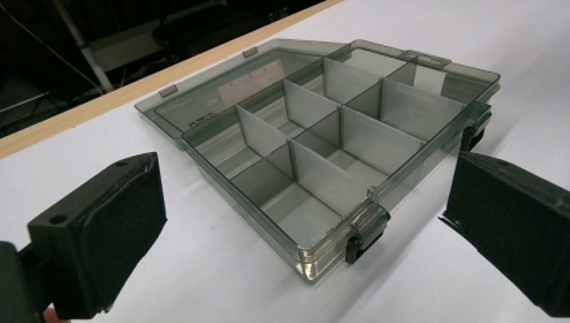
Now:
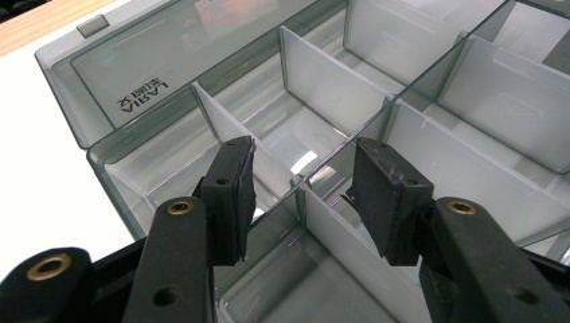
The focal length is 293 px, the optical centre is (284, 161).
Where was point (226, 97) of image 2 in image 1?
[251, 125]
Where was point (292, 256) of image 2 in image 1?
[290, 199]
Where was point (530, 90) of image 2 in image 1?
[419, 104]
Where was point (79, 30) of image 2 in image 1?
[160, 93]
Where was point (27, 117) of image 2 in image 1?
[127, 140]
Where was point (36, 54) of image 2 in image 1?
[136, 105]
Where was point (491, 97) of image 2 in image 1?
[404, 112]
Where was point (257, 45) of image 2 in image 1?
[271, 89]
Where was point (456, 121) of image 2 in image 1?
[392, 131]
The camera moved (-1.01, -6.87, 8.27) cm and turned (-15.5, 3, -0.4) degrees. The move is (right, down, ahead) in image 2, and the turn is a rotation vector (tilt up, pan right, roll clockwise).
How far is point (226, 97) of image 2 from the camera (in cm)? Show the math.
Match in image 1: (251, 125)
Lens distortion: small
With the camera's turn undone = (251, 125) rotated by (15.5, -3, 0.4) degrees = (233, 39)
Shift in y = 39 − 97 = -58 px
Pixels from centre = 39 − 161 = -122 px
Depth = (focal length × move down − pixels from centre × move ahead) / shift = (293 × (-6.87) − (-122) × 8.27) / (-58) = (-2012.91 − (-1008.94)) / (-58) = -1003.97 / (-58) = 17.3 cm
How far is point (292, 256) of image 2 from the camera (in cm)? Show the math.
Match in image 1: (290, 199)
Lens distortion: small
With the camera's turn undone = (290, 199) rotated by (15.5, -3, 0.4) degrees = (275, 119)
Shift in y = 119 − 256 = -137 px
Pixels from centre = 119 − 161 = -42 px
Depth = (focal length × move down − pixels from centre × move ahead) / shift = (293 × (-6.87) − (-42) × 8.27) / (-137) = (-2012.91 − (-347.34)) / (-137) = -1665.57 / (-137) = 12.2 cm
